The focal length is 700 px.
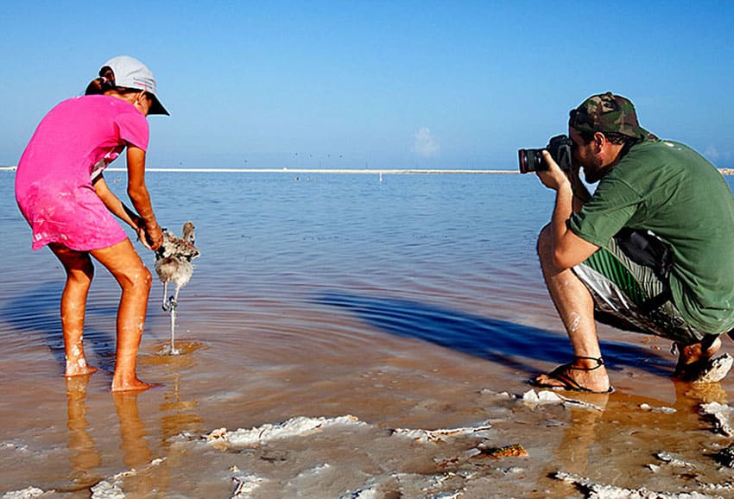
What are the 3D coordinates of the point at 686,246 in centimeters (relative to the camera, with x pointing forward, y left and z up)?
(398, -183, 2)

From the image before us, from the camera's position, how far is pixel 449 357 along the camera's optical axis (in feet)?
17.4

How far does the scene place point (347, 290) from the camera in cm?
819

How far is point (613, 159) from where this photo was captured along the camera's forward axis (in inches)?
168

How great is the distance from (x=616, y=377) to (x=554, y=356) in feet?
2.03

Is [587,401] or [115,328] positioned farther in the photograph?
[115,328]

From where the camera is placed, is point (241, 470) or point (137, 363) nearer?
point (241, 470)

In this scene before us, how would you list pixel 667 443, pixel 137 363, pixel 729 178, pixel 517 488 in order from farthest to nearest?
pixel 729 178
pixel 137 363
pixel 667 443
pixel 517 488

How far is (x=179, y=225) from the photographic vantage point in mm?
16109

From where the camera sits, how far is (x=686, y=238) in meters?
3.96

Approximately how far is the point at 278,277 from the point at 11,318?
3.29 meters

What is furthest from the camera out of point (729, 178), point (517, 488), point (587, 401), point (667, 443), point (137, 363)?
point (729, 178)

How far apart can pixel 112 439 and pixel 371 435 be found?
52.5 inches

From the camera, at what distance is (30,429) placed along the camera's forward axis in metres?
3.75

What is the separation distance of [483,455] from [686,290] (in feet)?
5.42

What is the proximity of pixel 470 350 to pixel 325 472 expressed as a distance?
2.60 metres

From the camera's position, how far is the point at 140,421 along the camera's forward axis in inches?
152

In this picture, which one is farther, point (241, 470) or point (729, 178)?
point (729, 178)

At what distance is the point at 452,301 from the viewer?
7535 mm

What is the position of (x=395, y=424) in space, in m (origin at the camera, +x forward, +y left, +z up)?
(3.81, -0.16, -0.96)

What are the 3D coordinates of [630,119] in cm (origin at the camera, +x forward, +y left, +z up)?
(412, -156, 77)

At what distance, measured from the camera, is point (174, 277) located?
5.61 meters

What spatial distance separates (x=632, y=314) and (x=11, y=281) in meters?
7.46
